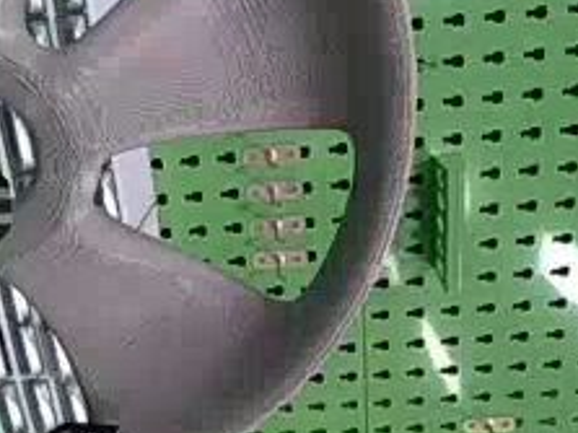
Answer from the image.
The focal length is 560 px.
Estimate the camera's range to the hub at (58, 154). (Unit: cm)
Roughly 16.5 centimetres

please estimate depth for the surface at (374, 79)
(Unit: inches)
Roughly 7.7 inches

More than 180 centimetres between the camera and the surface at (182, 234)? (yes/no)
No

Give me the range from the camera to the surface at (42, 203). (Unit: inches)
Roughly 6.6 inches

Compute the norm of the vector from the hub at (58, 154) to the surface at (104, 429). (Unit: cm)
Roughly 12.2 centimetres

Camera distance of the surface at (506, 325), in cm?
Roughly 84.4 centimetres

